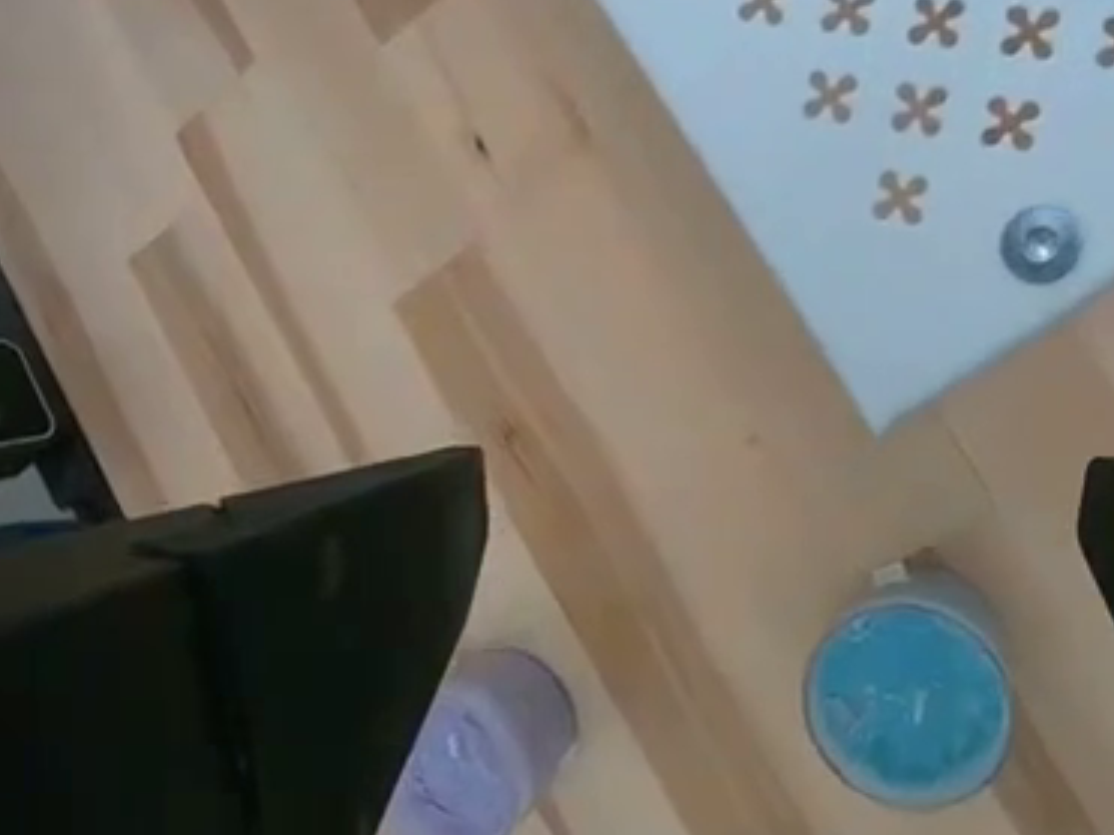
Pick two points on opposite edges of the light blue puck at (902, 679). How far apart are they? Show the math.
Actual size ≈ 5.2 cm
Edge pixels: (833, 623), (1005, 763)
Apparent size = √((1005 − 833)² + (763 − 623)²) = 222 px
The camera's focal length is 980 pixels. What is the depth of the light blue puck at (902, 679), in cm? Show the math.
Depth = focal length × actual size ÷ apparent size = 980 × 5.2 ÷ 222 = 23.0 cm
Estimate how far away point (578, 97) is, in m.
0.306
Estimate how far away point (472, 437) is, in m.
0.320
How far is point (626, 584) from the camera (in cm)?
30.5
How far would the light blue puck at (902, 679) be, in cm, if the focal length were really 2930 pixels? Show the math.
Depth = focal length × actual size ÷ apparent size = 2930 × 5.2 ÷ 222 = 68.6 cm
